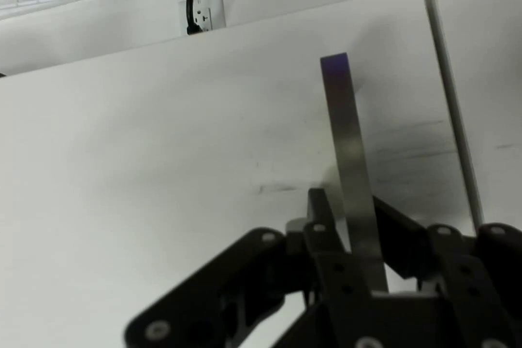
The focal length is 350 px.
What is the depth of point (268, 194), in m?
0.190
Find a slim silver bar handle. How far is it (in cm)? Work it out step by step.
Pixel: (345, 116)
Edges: (339, 176), (367, 171)
Size in the image = sqrt((367 - 339)^2 + (176 - 171)^2) = 28 px
Real size: about 1.2 cm
Distance from the camera = focal length * real size / size in the image = 350 * 1.2 / 28 = 15.0 cm
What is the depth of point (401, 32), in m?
0.190
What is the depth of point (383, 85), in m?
0.189
